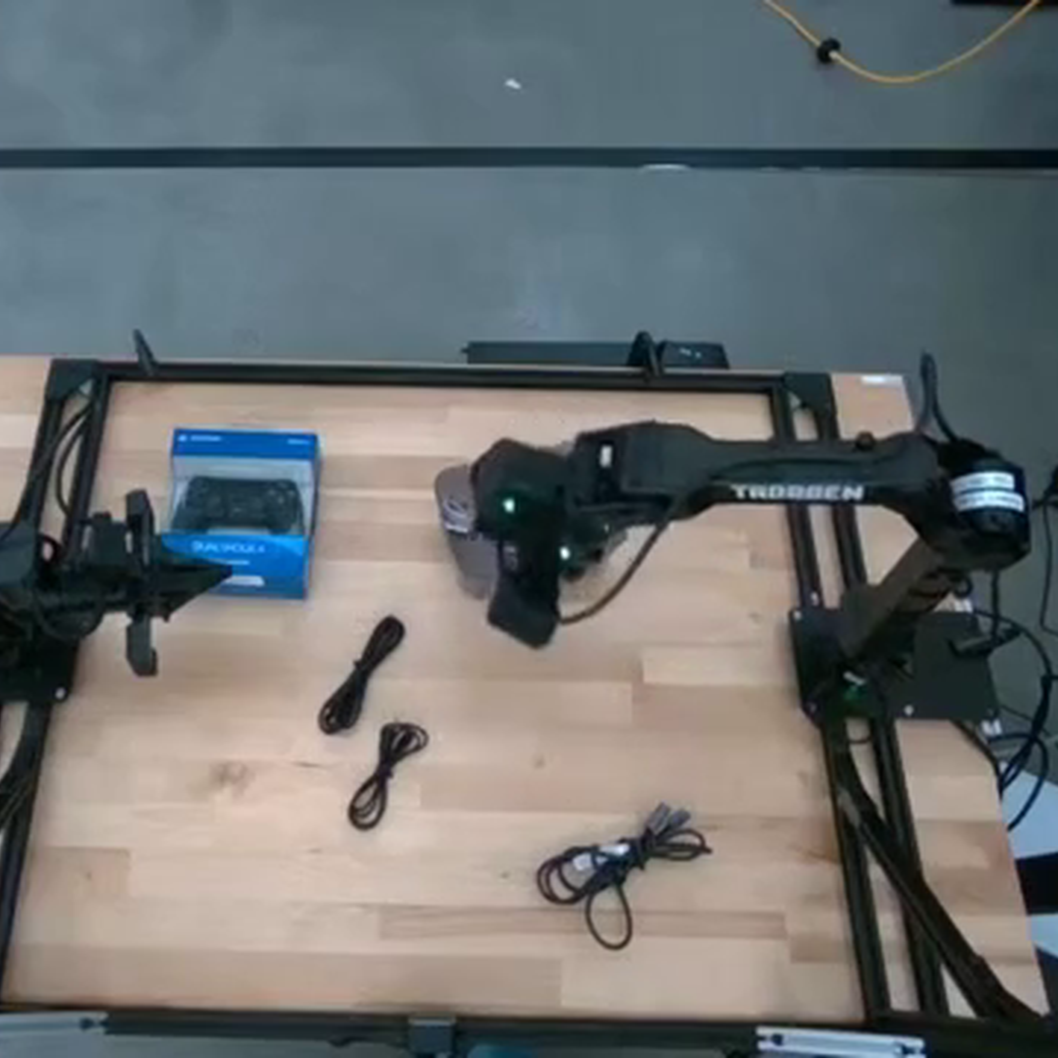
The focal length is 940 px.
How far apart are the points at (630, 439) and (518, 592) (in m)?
0.181
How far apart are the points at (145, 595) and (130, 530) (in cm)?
8.5
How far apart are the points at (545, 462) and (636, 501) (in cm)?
8.1
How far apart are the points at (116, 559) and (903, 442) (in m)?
0.640
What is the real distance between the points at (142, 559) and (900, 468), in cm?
66.2
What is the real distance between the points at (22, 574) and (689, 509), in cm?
55.5
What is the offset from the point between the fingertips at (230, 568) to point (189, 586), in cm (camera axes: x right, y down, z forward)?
-3.8, 1.7, -1.1
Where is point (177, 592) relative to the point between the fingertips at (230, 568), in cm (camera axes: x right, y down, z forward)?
-5.0, 2.3, -0.6
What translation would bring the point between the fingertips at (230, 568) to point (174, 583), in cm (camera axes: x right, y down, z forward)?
-4.7, 1.3, -2.8
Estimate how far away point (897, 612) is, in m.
0.847
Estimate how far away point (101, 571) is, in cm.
83.4
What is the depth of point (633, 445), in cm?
71.8
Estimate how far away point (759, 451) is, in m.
0.696
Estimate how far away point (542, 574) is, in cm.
85.3
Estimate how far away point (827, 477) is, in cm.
67.1
